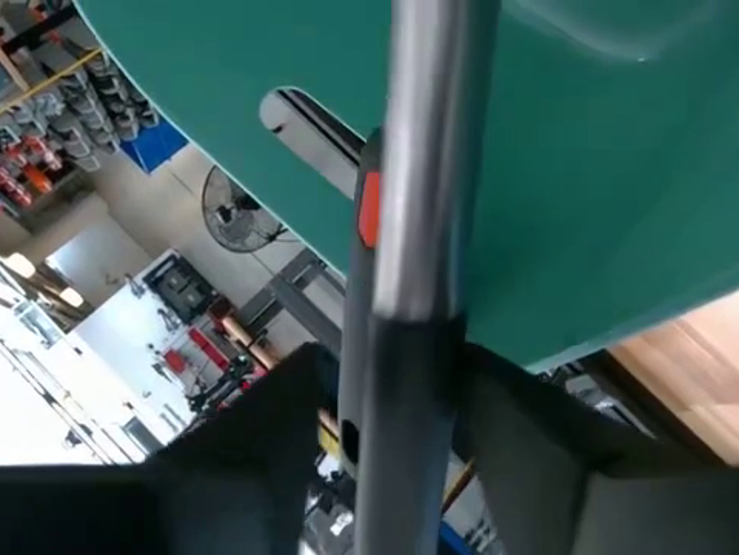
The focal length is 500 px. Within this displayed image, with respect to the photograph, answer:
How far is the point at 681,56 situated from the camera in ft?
0.481

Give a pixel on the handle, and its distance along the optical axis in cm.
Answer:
(397, 384), 9.7 cm

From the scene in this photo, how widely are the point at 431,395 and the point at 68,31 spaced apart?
2931 millimetres

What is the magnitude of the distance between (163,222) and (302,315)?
2.525m

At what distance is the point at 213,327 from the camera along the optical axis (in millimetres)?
4538

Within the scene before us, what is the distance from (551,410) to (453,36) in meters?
0.057

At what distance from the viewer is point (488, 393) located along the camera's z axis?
0.086 metres

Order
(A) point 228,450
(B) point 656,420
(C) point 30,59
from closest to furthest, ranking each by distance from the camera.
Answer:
1. (A) point 228,450
2. (B) point 656,420
3. (C) point 30,59

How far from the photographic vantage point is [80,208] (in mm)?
4642

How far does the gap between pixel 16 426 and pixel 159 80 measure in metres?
4.702

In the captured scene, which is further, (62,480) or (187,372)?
(187,372)

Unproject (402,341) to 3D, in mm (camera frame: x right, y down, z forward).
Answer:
(6, 12, 94)

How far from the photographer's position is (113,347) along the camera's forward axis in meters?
4.327

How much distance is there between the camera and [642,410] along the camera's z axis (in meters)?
0.312

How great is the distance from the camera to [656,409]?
0.313 m

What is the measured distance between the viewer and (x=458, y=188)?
86 millimetres

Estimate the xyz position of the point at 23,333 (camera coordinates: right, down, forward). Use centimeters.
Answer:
(-304.0, 49.3, 420.4)

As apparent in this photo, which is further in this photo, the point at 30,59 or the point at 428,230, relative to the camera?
the point at 30,59
